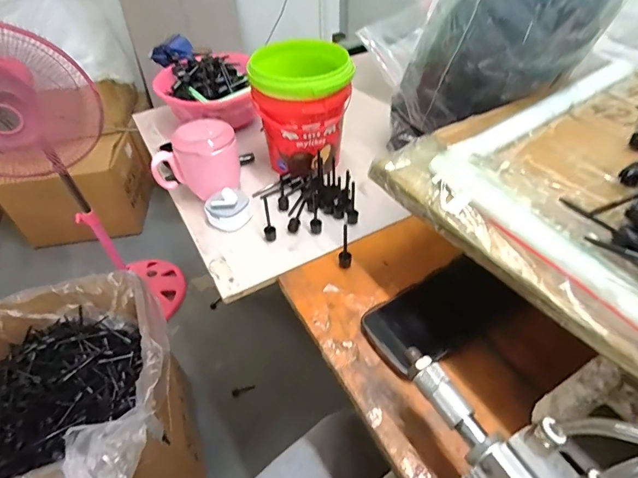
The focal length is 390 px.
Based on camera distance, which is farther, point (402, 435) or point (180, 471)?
point (180, 471)

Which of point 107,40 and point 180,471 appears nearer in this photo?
point 180,471

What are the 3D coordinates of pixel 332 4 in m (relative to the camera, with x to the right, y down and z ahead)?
(0.060, -1.006, 1.687)

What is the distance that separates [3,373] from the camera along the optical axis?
756 millimetres

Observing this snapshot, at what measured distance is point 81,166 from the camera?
1.346 m

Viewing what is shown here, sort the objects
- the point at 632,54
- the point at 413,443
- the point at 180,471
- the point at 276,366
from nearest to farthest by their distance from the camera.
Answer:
1. the point at 413,443
2. the point at 632,54
3. the point at 180,471
4. the point at 276,366

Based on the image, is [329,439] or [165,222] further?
[165,222]

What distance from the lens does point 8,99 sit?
29.62 inches

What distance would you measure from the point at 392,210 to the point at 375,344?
0.706ft

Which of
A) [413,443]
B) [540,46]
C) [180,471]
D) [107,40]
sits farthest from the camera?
[107,40]

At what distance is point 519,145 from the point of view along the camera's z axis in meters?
0.378

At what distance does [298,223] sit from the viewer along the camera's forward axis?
0.508 meters

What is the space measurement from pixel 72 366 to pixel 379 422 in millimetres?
689

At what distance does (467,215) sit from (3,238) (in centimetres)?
185.1

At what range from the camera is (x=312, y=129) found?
0.518 m

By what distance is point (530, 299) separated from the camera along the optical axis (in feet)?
0.890

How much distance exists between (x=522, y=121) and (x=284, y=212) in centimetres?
29.7

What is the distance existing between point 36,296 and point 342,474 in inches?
27.28

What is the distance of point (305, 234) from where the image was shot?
503mm

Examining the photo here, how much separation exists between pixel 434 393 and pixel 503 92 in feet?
1.096

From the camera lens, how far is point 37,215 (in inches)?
58.08

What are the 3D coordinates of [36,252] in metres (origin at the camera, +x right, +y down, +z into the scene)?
(-1.117, 0.053, 1.554)

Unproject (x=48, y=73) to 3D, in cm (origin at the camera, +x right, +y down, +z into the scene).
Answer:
(-79.3, -48.6, 115.5)
